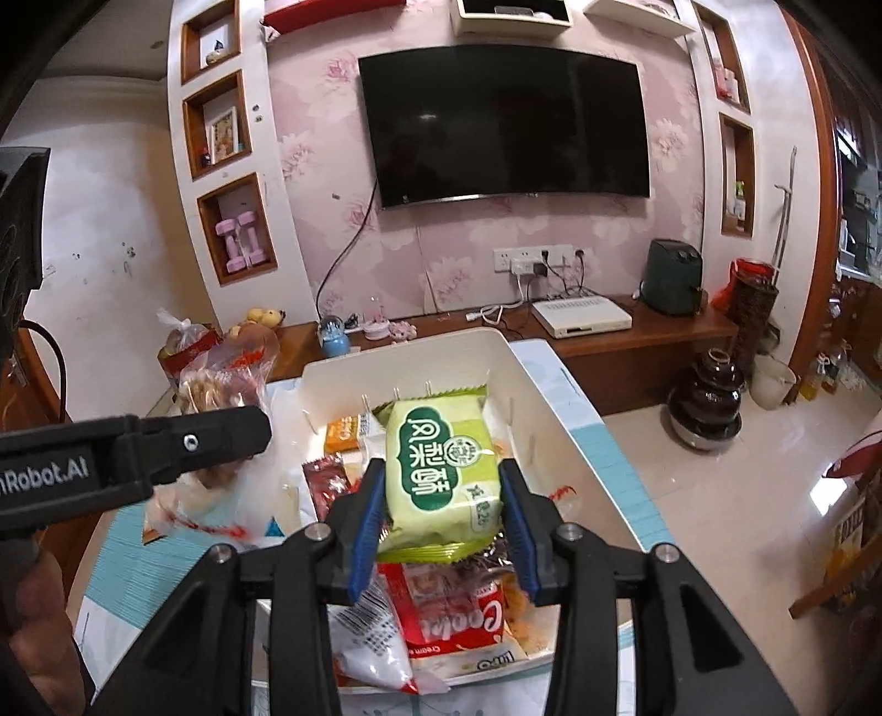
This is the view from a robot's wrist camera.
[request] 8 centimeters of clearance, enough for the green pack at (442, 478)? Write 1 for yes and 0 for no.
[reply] 1
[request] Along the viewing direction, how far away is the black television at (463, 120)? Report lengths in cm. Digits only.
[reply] 91.2
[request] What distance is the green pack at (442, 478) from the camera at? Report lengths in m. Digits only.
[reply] 0.111
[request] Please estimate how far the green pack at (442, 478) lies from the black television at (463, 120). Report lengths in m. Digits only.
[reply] 1.231
